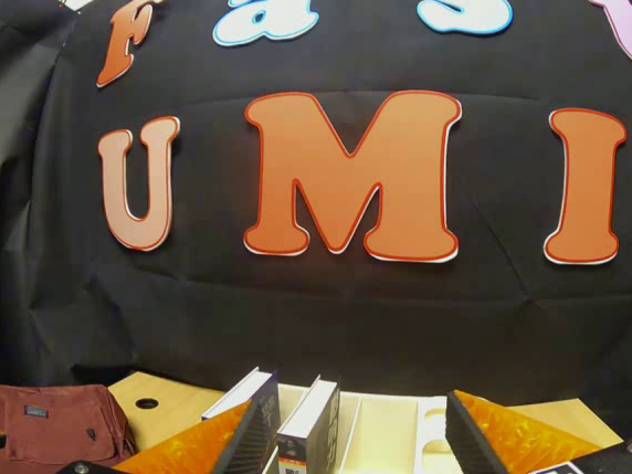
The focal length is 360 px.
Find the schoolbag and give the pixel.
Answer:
(50,436)

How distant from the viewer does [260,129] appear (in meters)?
0.63

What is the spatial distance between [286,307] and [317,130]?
1.237ft

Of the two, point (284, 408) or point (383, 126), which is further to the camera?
point (383, 126)

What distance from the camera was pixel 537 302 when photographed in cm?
54.3

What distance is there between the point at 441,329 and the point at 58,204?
0.98 metres

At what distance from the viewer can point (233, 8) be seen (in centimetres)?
64.5

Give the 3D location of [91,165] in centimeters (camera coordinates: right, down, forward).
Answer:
(-57.3, -20.9, 74.5)

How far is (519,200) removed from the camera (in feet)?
1.72

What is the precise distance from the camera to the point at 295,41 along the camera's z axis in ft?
2.00

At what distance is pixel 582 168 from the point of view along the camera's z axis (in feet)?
1.59

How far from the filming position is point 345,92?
585mm

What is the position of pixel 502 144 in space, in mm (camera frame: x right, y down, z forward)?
(315, -183, 521)

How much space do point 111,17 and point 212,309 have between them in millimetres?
1006

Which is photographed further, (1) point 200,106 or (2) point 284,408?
(1) point 200,106

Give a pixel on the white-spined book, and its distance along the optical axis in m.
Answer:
(306, 459), 0.284 m

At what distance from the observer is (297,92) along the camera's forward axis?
60.7 centimetres

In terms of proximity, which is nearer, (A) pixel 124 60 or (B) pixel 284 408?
(B) pixel 284 408

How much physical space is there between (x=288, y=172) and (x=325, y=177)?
68 mm
